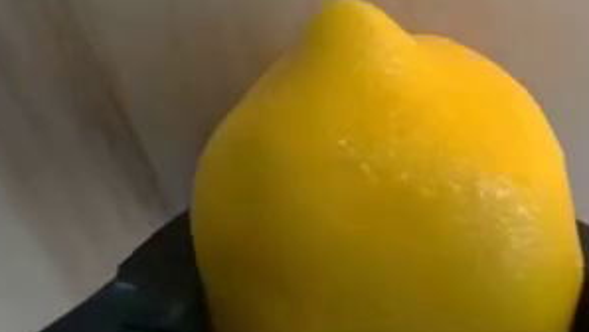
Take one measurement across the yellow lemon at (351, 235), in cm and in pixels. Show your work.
True size ~ 4.3 cm
Opposite edges: (194, 235), (576, 235)
Apparent size = 576 - 194 = 382 px
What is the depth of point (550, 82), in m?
0.103
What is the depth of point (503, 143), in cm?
7.0
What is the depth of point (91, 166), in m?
0.103
